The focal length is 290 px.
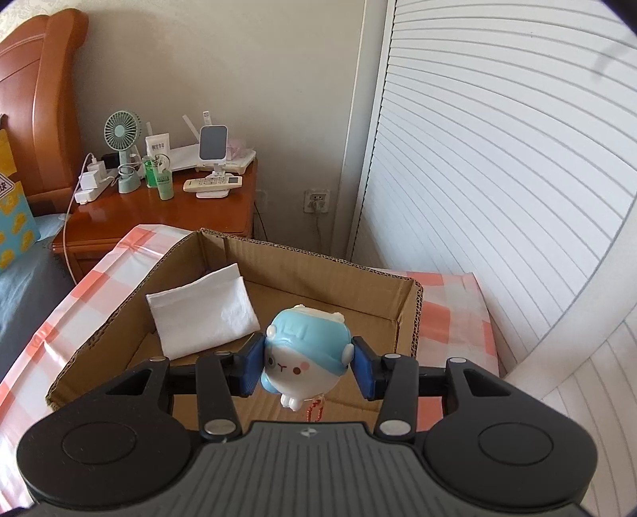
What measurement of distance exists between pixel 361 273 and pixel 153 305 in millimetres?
206

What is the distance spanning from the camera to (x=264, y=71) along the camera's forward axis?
68.3 cm

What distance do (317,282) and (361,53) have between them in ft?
2.38

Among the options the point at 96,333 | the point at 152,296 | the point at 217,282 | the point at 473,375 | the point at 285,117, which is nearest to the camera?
the point at 473,375

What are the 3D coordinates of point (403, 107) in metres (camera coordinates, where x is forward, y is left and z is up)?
(0.591, -0.220, 0.389)

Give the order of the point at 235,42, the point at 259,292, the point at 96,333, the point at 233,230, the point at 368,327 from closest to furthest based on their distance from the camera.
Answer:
1. the point at 96,333
2. the point at 368,327
3. the point at 259,292
4. the point at 233,230
5. the point at 235,42

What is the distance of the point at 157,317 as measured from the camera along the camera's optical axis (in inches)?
10.09

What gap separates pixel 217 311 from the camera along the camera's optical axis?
0.28 metres

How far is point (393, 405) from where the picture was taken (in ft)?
0.22

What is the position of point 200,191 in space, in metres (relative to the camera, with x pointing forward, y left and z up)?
(0.627, 0.247, 0.186)

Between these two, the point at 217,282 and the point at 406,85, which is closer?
the point at 217,282

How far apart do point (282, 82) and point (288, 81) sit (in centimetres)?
1.6

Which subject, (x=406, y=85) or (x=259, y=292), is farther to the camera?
(x=406, y=85)

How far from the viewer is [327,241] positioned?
3.661 feet

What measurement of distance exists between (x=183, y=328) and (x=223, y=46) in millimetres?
769

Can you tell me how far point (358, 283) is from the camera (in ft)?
1.00

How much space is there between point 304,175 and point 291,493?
966 millimetres

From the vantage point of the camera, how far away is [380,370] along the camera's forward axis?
0.10 meters

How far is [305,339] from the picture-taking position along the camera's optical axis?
0.13 m

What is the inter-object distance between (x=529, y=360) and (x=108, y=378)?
0.42m

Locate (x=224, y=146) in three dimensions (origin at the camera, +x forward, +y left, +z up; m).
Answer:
(0.599, 0.188, 0.282)

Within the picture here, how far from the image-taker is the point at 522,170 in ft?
0.93
